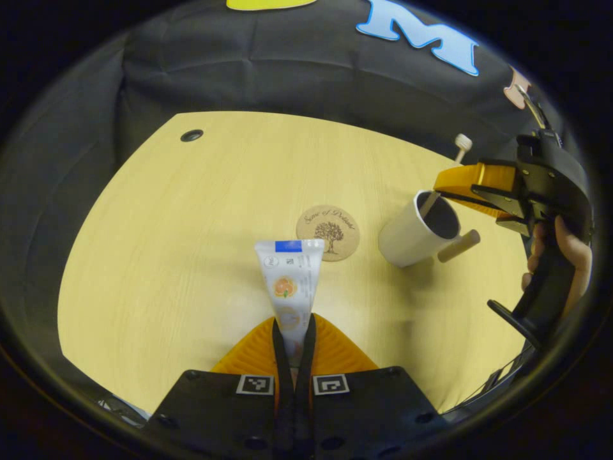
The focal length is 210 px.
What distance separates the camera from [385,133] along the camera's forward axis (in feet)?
2.264

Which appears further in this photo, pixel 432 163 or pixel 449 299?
pixel 432 163

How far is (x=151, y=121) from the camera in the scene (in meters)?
0.629

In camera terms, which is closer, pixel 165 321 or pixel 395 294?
pixel 165 321

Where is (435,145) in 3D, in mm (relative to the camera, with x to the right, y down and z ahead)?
(561, -406, 669)

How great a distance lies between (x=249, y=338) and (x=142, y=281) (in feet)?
0.962

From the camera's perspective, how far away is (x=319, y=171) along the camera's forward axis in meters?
0.446

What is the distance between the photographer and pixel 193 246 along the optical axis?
1.015 feet

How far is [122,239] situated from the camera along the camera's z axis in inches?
11.13

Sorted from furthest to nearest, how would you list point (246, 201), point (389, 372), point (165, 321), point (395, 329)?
1. point (246, 201)
2. point (395, 329)
3. point (165, 321)
4. point (389, 372)

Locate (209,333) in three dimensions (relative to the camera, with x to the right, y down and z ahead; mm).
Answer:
(-144, 177, 243)

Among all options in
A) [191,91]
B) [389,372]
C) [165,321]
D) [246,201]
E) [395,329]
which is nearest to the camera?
[389,372]

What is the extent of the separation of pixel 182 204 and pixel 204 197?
4.8 cm

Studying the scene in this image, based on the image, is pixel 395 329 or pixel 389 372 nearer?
pixel 389 372

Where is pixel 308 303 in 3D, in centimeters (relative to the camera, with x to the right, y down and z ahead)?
(0.2, 5.5, 12.6)

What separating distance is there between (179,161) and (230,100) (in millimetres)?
439

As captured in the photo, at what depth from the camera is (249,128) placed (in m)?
0.505

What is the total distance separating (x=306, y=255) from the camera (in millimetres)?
137

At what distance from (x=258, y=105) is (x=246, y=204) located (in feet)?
1.865

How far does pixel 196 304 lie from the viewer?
262 millimetres

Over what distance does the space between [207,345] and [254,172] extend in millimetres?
390

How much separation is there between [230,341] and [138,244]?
26.4 cm

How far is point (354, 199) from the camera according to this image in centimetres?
42.0
